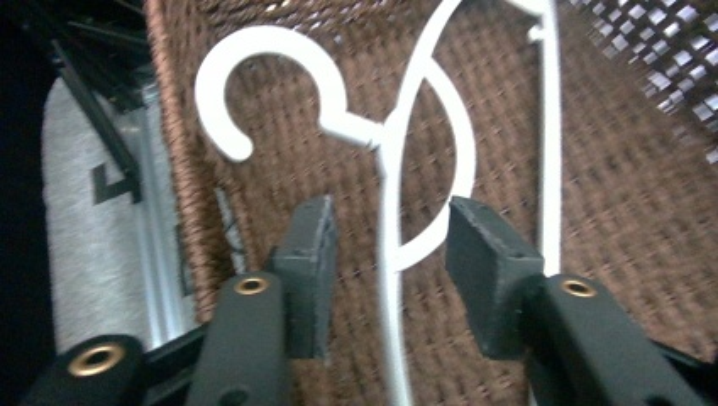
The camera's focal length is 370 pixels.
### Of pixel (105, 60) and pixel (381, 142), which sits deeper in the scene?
pixel (105, 60)

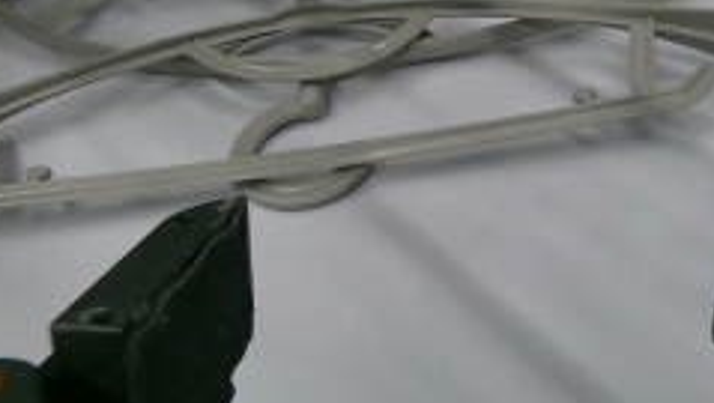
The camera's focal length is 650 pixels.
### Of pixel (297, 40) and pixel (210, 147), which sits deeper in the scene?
pixel (297, 40)

